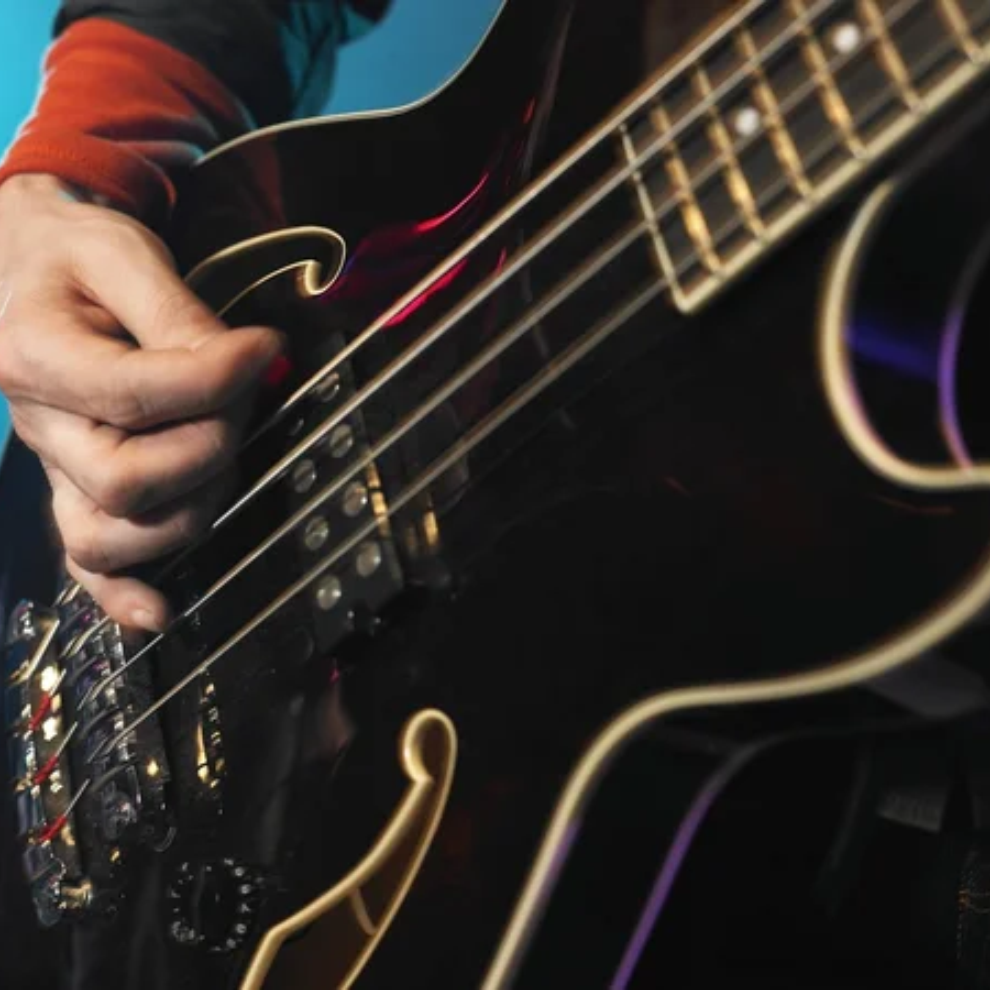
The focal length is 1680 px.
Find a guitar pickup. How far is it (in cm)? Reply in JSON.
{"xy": [342, 518], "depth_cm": 49.9}
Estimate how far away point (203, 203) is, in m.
0.62
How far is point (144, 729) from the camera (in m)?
0.56
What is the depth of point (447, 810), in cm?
46.2
